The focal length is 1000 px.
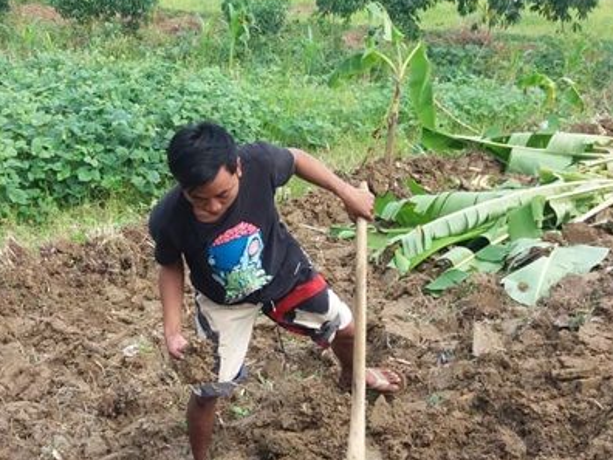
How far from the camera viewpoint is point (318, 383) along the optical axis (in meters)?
3.97

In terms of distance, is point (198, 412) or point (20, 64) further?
point (20, 64)

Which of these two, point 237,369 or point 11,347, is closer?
point 237,369

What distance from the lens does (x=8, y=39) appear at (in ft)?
44.9

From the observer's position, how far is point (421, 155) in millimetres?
7495

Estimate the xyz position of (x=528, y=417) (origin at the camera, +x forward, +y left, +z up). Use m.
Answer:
(3.52, -0.77, -0.65)

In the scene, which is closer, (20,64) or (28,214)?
(28,214)

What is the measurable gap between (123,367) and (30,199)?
224 centimetres

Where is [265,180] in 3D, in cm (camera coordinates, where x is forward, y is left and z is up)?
(327, 13, 16)

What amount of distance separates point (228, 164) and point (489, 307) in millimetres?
2062

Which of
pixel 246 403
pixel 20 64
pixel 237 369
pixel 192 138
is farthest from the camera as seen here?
pixel 20 64

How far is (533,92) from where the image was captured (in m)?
10.5

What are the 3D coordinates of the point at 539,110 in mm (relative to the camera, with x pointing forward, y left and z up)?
(9548, -2183, 1121)

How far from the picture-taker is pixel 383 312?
4764mm

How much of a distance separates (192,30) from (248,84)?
6.28 m

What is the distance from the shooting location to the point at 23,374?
4.27m

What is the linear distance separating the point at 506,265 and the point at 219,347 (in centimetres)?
225

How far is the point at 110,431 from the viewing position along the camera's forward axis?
3874 mm

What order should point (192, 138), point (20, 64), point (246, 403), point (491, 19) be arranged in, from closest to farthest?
point (192, 138), point (246, 403), point (20, 64), point (491, 19)

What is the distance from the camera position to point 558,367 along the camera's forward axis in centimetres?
379

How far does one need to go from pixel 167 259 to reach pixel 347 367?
929mm

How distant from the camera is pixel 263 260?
333cm

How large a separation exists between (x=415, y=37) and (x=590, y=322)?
440 inches
